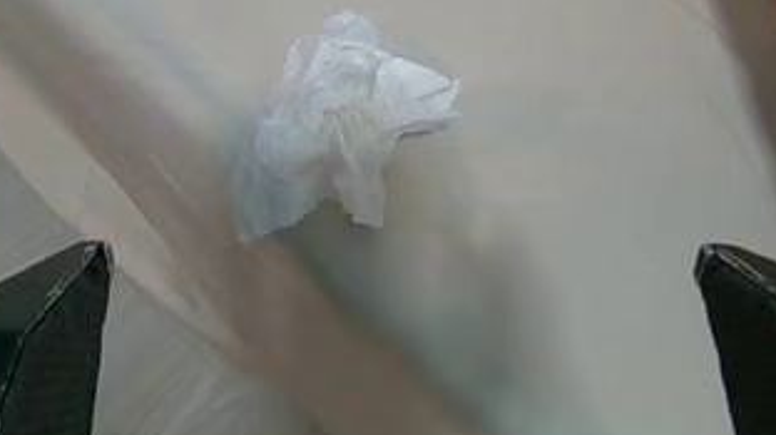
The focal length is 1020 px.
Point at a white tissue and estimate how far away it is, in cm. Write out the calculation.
Position in the image: (354, 98)
Endpoints: (273, 229), (393, 52)
Span in the image = sqrt((393 - 273)^2 + (229 - 52)^2) = 214 px
Physical span ≈ 6.4 cm
Depth = focal length * physical span / span in the image = 1020 * 6.4 / 214 = 30.5 cm
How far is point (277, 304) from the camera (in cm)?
37.1
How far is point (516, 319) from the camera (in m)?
0.30
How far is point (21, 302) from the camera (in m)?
0.09
